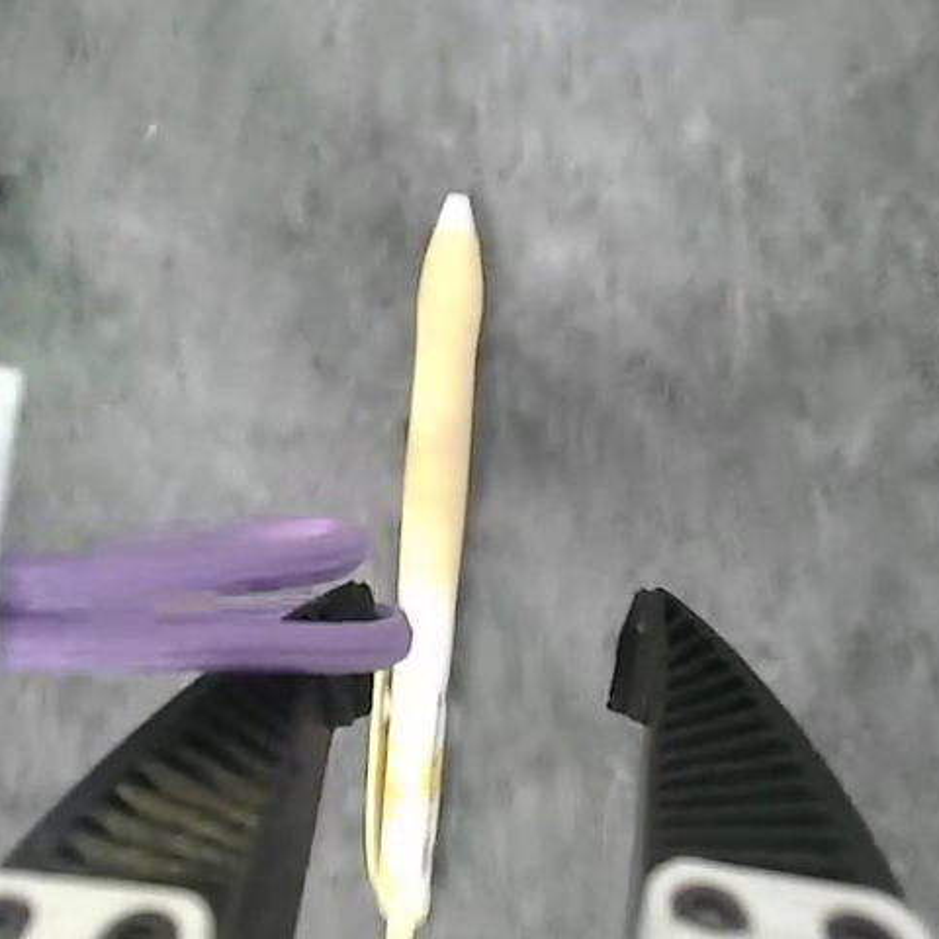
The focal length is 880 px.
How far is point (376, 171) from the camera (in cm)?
16.0
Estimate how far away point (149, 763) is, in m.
0.091
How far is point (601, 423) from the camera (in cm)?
16.5
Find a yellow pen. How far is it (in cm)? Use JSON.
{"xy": [441, 431], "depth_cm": 15.9}
